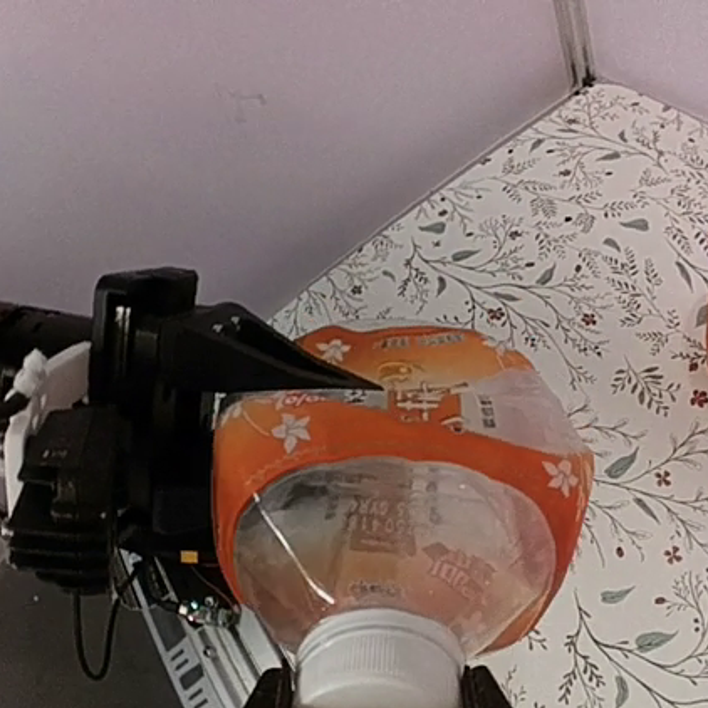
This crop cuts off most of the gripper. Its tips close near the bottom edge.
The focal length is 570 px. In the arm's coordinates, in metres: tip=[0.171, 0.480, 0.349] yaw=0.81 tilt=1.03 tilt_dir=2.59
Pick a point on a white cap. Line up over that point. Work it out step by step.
White cap: at (376, 700)
Where the gripper would land: (377, 692)
Gap right in the image ≈ 0.005 m
Gap up in the image ≈ -0.002 m
Image right, in the arm's axes = (cos(yaw), sin(yaw)) = (cos(0.81), sin(0.81)) = (0.689, 0.724)
Image up, in the arm's axes = (-sin(yaw), cos(yaw)) = (-0.724, 0.689)
Move = gap right × image right + gap up × image up = 0.005 × (0.689, 0.724) + (-0.002) × (-0.724, 0.689) = (0.005, 0.002) m
New position = tip + move = (0.171, 0.480) + (0.005, 0.002) = (0.176, 0.482) m
Length of the move = √(0.005² + 0.002²) = 0.005 m
Lined up already (within 0.02 m)? 0.005 < 0.02, so yes
